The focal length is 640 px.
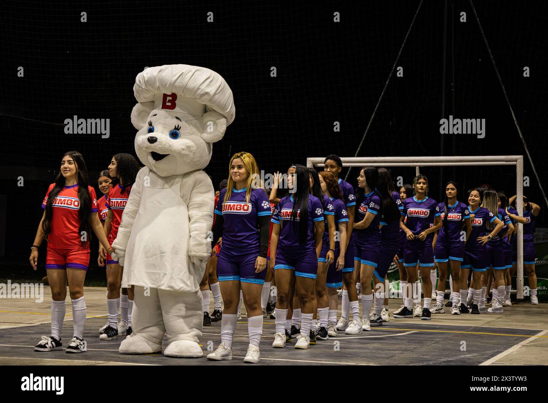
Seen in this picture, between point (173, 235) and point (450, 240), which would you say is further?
point (450, 240)

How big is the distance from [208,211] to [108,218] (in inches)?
80.0

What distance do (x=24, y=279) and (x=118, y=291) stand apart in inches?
373

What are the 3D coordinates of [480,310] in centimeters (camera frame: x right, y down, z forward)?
(366, 192, 1134)

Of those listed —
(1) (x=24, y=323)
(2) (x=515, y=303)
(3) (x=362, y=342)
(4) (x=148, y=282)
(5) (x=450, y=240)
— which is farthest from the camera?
(2) (x=515, y=303)

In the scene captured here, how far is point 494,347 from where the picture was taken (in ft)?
23.3

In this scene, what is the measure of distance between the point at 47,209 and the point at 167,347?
73.7 inches

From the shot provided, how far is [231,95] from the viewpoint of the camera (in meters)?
6.70

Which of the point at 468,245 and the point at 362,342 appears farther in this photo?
the point at 468,245

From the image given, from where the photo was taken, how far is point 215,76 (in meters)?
6.39

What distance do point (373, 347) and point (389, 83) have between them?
1046 cm

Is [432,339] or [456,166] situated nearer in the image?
[432,339]

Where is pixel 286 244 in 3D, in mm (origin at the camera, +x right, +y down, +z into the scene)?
(135, 449, 6715)

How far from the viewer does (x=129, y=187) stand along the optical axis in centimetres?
755

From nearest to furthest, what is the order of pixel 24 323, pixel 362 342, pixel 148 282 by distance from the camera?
pixel 148 282 → pixel 362 342 → pixel 24 323

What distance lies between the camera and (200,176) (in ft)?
21.0

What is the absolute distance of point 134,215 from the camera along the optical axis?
6.39 metres

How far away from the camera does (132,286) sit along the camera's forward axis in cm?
755

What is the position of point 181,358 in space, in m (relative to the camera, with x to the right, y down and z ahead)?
(-0.85, 1.45, 5.89)

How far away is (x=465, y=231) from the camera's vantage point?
10.8m

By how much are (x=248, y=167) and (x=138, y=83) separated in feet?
4.71

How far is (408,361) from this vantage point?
5898 mm

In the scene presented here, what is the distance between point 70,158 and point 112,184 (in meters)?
1.12
